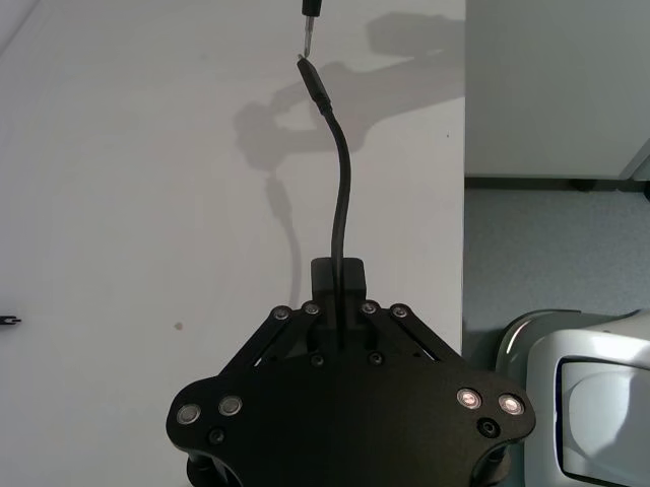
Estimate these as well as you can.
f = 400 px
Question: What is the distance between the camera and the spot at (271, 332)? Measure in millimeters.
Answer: about 142 mm

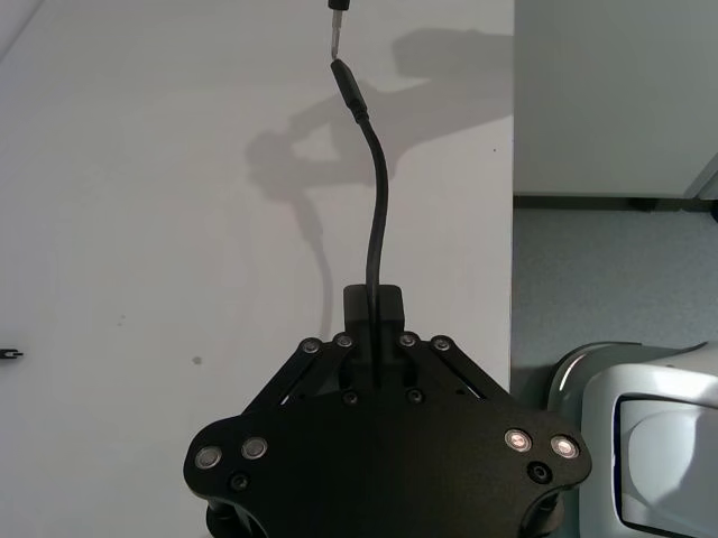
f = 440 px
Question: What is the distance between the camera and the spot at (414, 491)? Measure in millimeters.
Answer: about 98 mm

